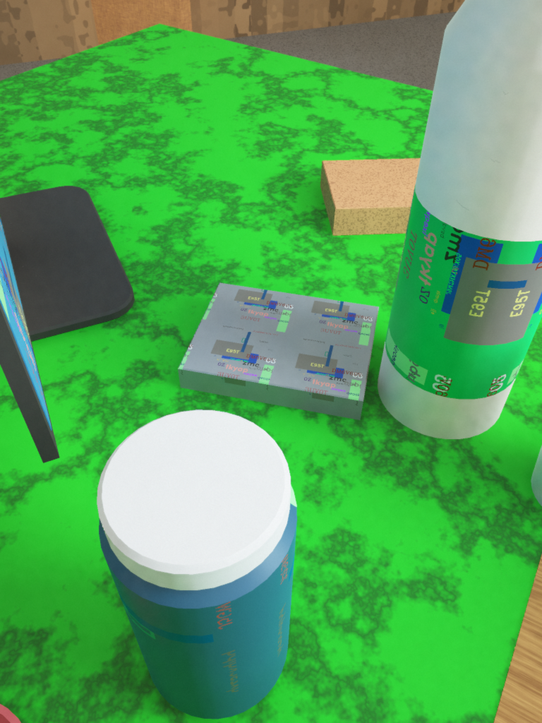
<question>What is the Euclidean distance between the point at [496, 548] and the box at [282, 350]?</question>
<answer>7.4 in</answer>
<question>What is the Euclidean distance between the point at [258, 49] and the jar at [202, 556]?</question>
<answer>37.0 in</answer>
<question>What is the Euclidean distance between the point at [232, 251] and the point at [239, 343]?</question>
<answer>5.9 in</answer>
<question>What is the Euclidean distance between the point at [190, 486] and the point at [50, 190]?</question>
<answer>19.8 in</answer>
<question>What's the z-distance of the point at [232, 251] from the camera?</question>
<answer>21.9 in</answer>
